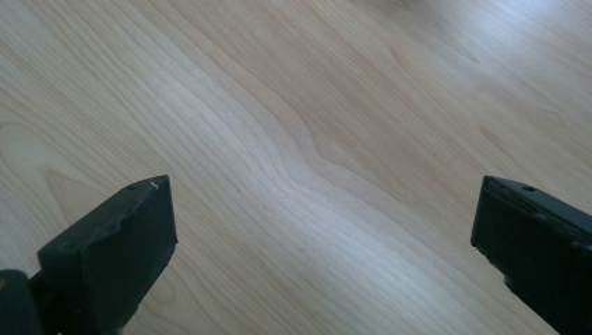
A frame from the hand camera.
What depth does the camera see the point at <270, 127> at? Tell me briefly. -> Around 20.1 cm.
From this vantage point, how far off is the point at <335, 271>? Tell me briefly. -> 17.6 cm, roughly.
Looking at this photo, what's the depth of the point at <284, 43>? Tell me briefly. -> 22.7 cm, roughly.
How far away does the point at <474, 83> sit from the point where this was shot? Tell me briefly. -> I'd say 24.1 cm.
